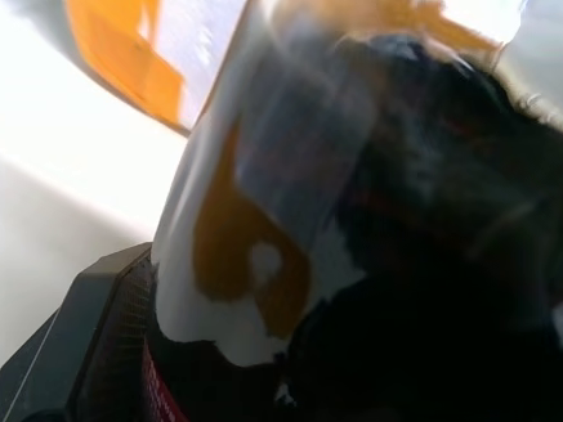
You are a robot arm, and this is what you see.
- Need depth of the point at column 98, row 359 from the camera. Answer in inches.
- Approx. 2.4 inches.
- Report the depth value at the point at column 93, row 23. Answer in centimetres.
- Approx. 19.1 centimetres.
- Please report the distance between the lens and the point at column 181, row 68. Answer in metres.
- Approx. 0.187 metres.
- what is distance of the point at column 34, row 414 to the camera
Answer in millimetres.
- Approx. 55 millimetres.
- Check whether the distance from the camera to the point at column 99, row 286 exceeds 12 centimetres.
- No.
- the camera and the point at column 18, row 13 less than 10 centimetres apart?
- No.
